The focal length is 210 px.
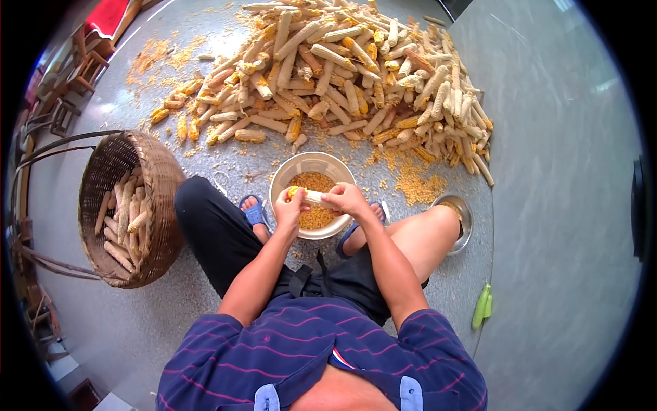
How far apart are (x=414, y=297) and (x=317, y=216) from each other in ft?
1.600

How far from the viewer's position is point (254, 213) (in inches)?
29.04

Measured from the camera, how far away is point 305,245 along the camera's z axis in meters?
0.813

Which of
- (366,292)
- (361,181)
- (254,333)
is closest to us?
(254,333)

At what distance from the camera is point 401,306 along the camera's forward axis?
0.367 m

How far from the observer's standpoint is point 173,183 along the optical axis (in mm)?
484

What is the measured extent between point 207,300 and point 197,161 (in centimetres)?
61.4

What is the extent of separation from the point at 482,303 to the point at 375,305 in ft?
3.240

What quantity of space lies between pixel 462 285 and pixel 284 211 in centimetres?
103.8

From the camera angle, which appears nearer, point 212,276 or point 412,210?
point 212,276

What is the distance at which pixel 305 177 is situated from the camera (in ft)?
2.597

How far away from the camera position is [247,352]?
0.683 feet

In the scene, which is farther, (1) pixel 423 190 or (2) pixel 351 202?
(1) pixel 423 190

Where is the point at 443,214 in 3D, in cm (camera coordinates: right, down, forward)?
(26.2, 1.6, 42.1)

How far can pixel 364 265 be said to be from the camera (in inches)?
20.15

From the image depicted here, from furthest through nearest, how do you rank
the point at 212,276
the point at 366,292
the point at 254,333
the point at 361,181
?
the point at 361,181 → the point at 366,292 → the point at 212,276 → the point at 254,333

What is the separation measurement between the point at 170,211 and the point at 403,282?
603 mm

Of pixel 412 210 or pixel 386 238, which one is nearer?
pixel 386 238

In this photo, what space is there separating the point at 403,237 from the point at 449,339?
0.268 metres

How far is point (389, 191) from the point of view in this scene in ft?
2.873

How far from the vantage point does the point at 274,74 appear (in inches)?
25.56

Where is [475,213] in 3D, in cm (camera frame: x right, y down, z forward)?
(82.3, 3.2, 95.1)

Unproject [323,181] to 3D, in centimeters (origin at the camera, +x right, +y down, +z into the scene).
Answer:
(-1.4, -10.0, 79.4)
